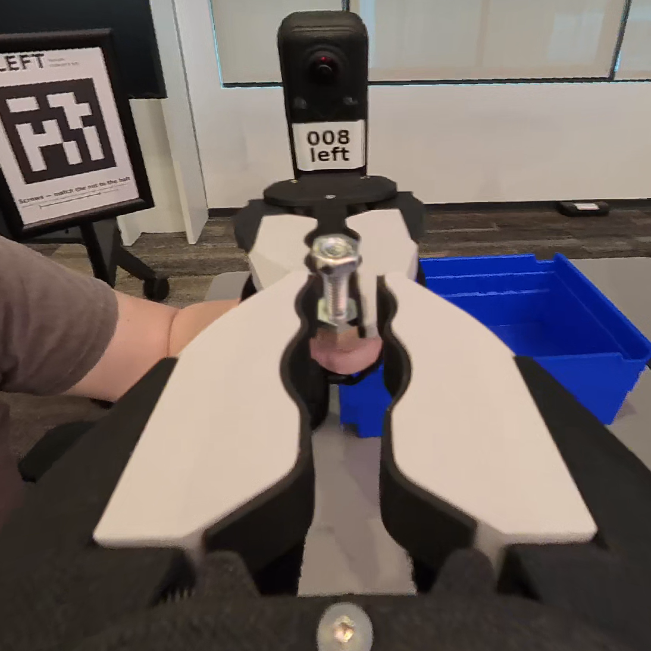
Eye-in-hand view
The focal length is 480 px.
What's the z-distance of the spot at x=410, y=297 from the camera? Answer: 11.3 cm
how far apart the nut at x=331, y=250 and the bolt at x=335, y=285 Answer: 1.2 cm
What is the direct line distance between the spot at x=428, y=238 and the spot at x=486, y=541? Answer: 272.2 cm
i need the depth for the nut at x=331, y=250 Answer: 15.0 cm
In this picture, how far from the camera is the bolt at x=335, y=285? Answer: 15.4 cm
The spot at x=485, y=465: more than 10 cm from the lens or not? Answer: no
camera to the spot at x=24, y=259 distance pls Answer: 39.1 cm
